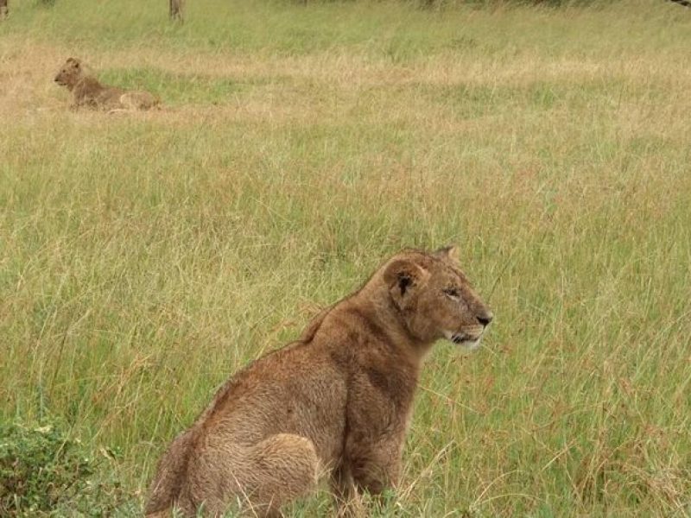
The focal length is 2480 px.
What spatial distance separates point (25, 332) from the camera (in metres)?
10.0

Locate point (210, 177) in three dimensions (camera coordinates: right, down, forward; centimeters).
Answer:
(-92, -56, 1687)

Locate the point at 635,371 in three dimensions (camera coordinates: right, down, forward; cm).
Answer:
(116, 45, 992)

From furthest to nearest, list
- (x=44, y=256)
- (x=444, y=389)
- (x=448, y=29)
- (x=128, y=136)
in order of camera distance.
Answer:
(x=448, y=29) → (x=128, y=136) → (x=44, y=256) → (x=444, y=389)

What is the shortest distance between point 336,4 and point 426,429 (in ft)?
140

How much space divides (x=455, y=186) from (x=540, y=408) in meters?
7.56

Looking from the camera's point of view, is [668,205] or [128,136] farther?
[128,136]

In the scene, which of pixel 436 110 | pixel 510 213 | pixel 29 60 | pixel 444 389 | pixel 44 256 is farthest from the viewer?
pixel 29 60

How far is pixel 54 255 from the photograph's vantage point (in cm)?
1175

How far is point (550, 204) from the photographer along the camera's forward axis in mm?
15844

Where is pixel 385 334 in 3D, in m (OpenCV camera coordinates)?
(0.13, 0.25, 8.18)

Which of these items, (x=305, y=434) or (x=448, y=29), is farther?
(x=448, y=29)

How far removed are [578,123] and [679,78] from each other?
571cm

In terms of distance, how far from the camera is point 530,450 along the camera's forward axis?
8.55m

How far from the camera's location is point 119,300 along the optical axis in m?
11.0

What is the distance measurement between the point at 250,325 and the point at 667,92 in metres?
18.7

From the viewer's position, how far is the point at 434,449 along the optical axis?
28.7ft

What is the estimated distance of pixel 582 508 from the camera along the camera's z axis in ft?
26.2

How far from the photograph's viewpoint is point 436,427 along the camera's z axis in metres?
8.96

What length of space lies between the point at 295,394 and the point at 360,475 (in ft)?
1.47

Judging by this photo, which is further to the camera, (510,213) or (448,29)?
(448,29)

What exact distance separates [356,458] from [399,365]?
1.77 feet

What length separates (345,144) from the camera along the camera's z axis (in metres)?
21.7
